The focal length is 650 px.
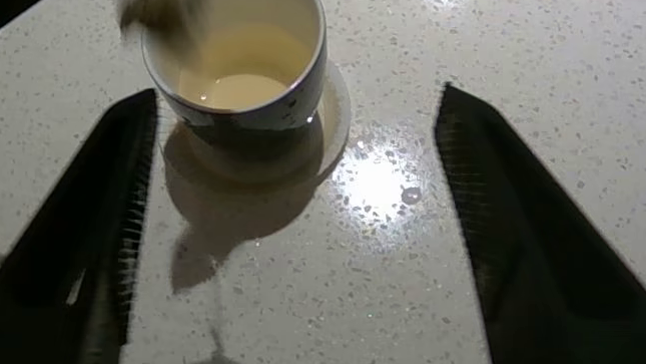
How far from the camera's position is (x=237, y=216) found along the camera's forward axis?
0.379 metres

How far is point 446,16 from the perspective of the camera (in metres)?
0.411

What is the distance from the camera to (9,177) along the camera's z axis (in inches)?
15.38

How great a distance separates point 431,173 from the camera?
0.380m

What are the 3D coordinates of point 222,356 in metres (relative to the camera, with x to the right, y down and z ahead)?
(-0.055, 0.095, 0.354)

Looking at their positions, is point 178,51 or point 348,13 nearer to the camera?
point 178,51

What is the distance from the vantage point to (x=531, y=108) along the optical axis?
15.29 inches

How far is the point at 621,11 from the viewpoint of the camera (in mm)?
405

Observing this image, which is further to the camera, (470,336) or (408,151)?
(408,151)

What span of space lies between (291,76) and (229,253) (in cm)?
10.8

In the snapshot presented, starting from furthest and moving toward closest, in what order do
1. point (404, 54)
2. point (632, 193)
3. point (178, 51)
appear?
point (404, 54) → point (632, 193) → point (178, 51)

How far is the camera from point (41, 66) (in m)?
0.418

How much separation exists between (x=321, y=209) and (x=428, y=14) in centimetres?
14.4

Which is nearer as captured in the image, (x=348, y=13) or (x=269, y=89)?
(x=269, y=89)

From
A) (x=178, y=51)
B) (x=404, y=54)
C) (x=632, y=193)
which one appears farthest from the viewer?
(x=404, y=54)

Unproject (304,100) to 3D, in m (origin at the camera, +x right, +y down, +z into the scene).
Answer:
(-0.010, -0.040, 0.320)

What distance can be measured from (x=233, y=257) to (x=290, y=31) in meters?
0.132

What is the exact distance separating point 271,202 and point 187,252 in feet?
0.187

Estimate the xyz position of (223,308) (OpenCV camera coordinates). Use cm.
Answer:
(-5.6, 7.0, 36.2)

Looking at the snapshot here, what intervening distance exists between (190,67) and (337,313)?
157 mm

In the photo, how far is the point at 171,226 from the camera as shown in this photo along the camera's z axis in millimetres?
379

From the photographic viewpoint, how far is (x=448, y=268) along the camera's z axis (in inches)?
14.26

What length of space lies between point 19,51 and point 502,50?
1.050ft
